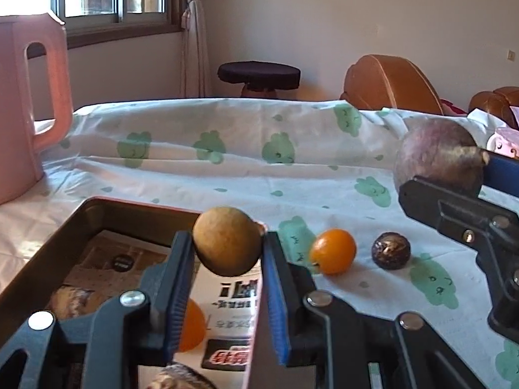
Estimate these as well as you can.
**Scanning the image right to left, which of the dark round fruit at pixel (392,247) or the small tan round fruit at pixel (228,240) would the arm reach last?
Options: the small tan round fruit | the dark round fruit**
the small tan round fruit

**Would cropping away the right half of this picture keep the dark round fruit at pixel (392,247) in view?
Options: no | yes**
no

**Were this image turned on its side counterclockwise, would the orange fruit at pixel (334,249) be shown below or above the small tan round fruit at pixel (228,240)?
Options: below | above**
above

**If a second camera were placed far out along the first camera's view direction, facing back at it, which object would it see as more distant, the orange fruit at pixel (334,249) or the small tan round fruit at pixel (228,240)?
Options: the small tan round fruit | the orange fruit**
the small tan round fruit

**If a radar at the camera scanned the scene, which of the orange fruit at pixel (334,249) or the small tan round fruit at pixel (228,240) would give the shorter echo delay?
Options: the orange fruit | the small tan round fruit**
the small tan round fruit

